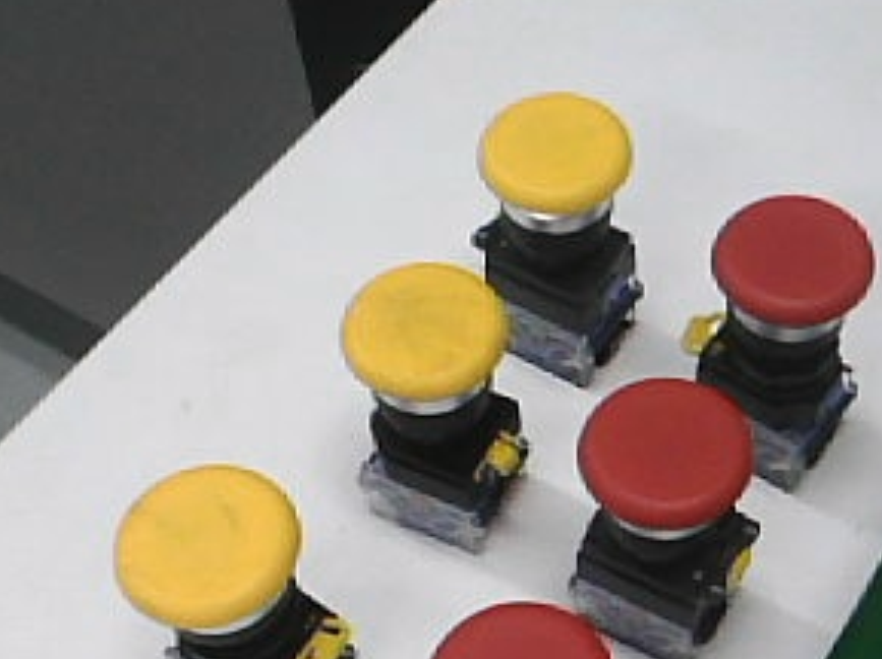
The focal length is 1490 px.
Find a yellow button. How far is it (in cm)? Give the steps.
Position in the image: (209, 544)
Endpoints: (117, 547), (297, 547)
Apparent size = 297 - 117 = 180 px
Actual size: about 3.7 cm
Depth = focal length * actual size / apparent size = 1490 * 3.7 / 180 = 30.6 cm
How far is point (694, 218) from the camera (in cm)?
45.1
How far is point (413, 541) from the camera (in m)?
0.393
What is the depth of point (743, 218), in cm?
35.3
